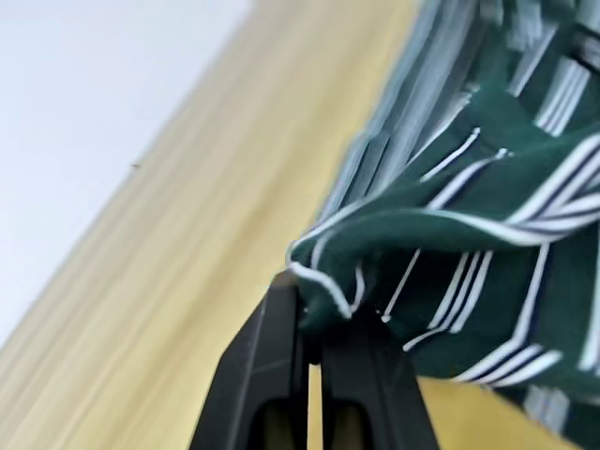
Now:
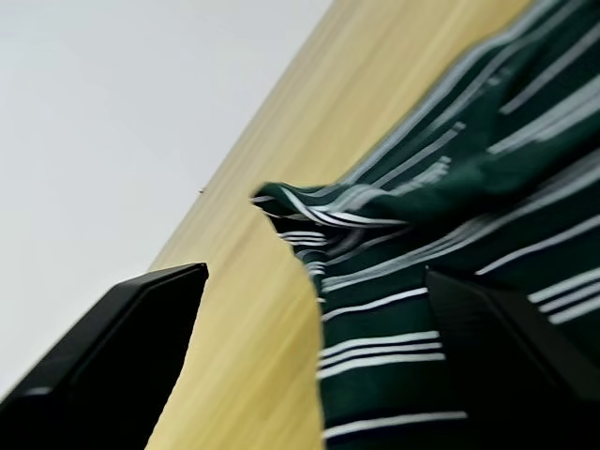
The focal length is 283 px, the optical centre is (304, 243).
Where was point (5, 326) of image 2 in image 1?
out of view
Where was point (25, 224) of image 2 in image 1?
out of view
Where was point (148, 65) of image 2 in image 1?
[97, 24]
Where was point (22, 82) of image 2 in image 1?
out of view
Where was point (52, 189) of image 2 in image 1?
out of view
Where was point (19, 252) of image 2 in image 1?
out of view
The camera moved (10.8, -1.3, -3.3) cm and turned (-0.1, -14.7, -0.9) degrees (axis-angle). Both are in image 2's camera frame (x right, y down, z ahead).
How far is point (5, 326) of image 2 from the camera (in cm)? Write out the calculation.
In image 1: out of view, so can't triangulate
Depth by eye ≈ 62.4 cm
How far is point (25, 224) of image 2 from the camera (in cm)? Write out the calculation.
In image 1: out of view, so can't triangulate
Depth by eye ≈ 59.4 cm
